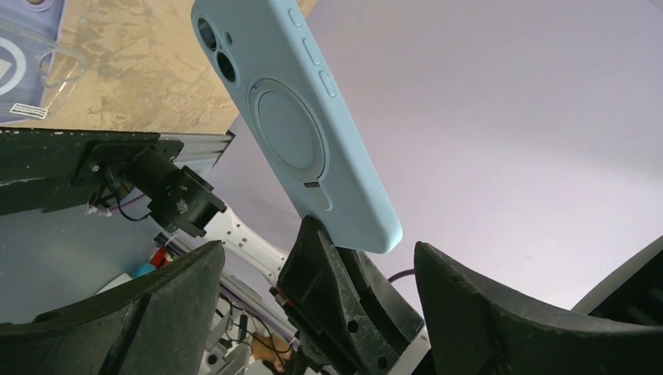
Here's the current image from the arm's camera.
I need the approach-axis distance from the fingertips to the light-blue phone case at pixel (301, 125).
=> 4.6 cm
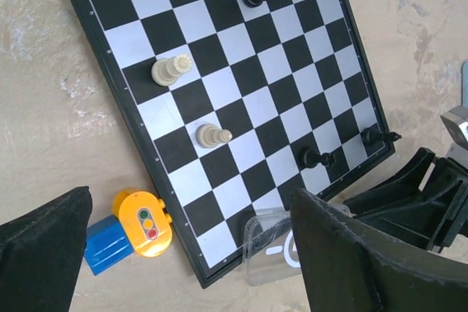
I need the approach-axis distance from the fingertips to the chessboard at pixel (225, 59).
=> 22.0 cm
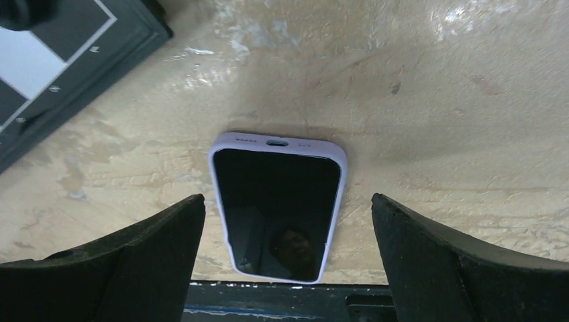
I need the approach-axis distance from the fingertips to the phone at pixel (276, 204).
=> 2.4 cm
